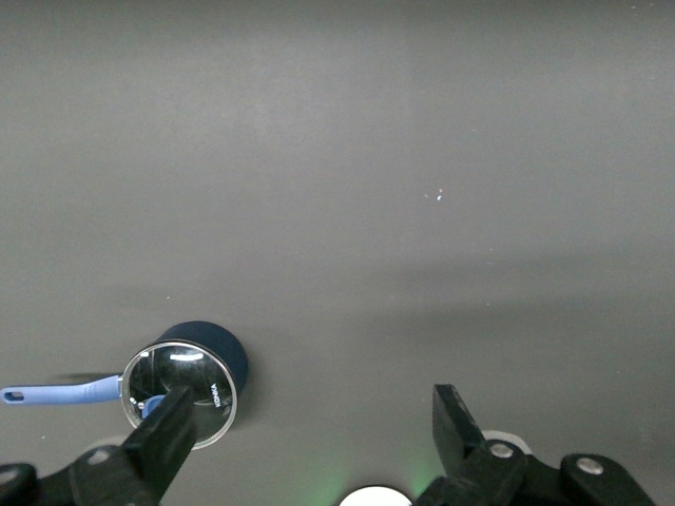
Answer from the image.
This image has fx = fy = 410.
Question: Tell me the distance between the camera and the blue pot located at (x=228, y=353). No need to be exact.
Answer: 62 cm

Question: How far away does the blue handle located at (x=63, y=393) sit from the point where this was shot? No need to be exact.
Answer: 59 cm

Question: Let me know the depth of the spot at (x=317, y=240). No need to be exact.
Answer: 61 cm

